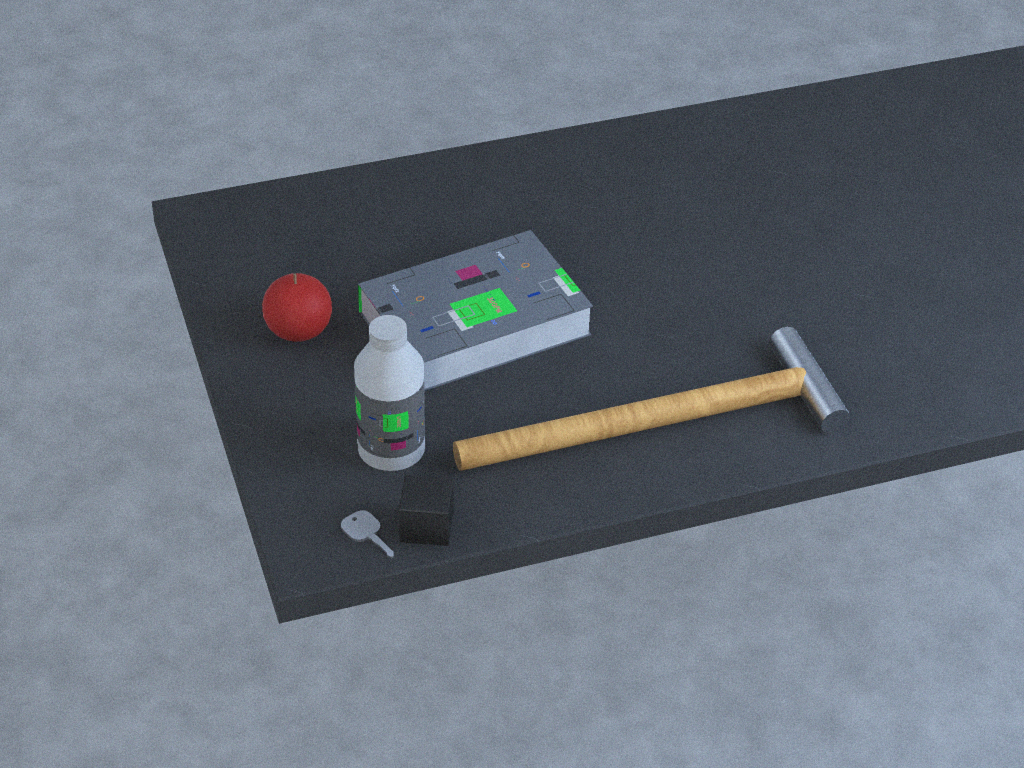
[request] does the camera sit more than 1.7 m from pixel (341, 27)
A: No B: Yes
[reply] B
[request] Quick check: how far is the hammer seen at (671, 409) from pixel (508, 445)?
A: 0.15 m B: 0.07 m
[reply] A
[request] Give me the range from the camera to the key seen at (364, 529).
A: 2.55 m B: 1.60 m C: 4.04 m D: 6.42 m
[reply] B
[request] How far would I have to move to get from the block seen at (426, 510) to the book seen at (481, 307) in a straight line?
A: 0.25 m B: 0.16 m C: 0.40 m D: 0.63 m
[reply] A
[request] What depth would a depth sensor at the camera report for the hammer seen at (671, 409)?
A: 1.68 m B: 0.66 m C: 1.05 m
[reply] A
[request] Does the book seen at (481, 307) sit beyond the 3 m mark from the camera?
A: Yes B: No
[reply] B
